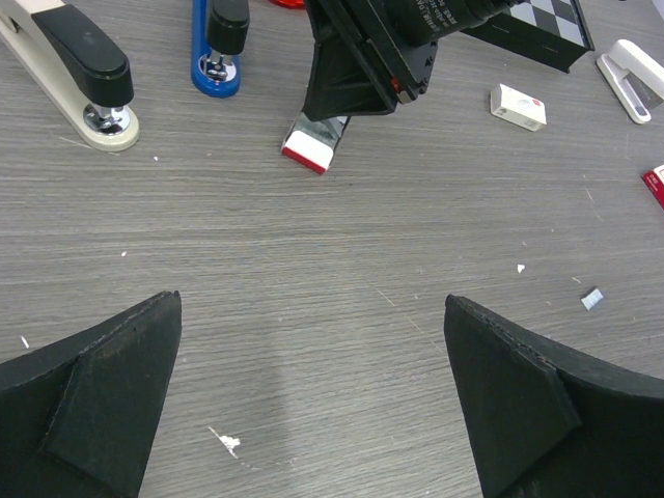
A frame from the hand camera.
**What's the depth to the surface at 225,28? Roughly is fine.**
Approximately 29 cm

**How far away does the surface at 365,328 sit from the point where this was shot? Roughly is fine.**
Approximately 31 cm

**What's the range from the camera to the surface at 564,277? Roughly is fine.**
Approximately 41 cm

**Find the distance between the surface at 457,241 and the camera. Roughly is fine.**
Approximately 37 cm

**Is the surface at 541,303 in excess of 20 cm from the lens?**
Yep

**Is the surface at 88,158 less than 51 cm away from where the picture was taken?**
Yep

